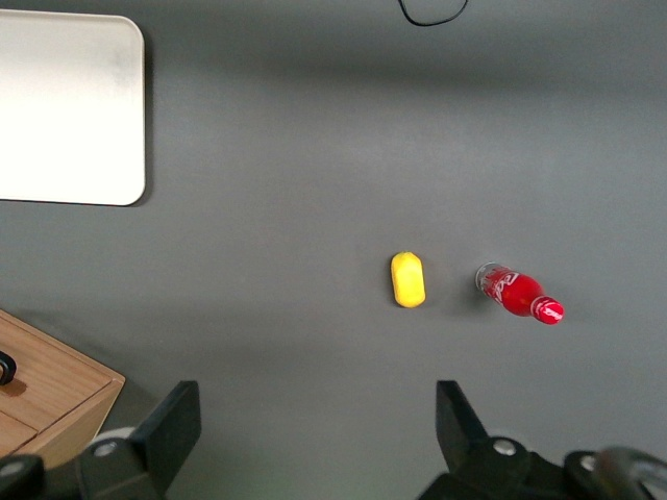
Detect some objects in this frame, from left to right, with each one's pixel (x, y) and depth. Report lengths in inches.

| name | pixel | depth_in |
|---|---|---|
| wooden drawer box | [58, 398] | 20.8 |
| white tray | [72, 117] | 23.0 |
| yellow block | [406, 270] | 22.2 |
| red soda bottle | [519, 294] | 18.7 |

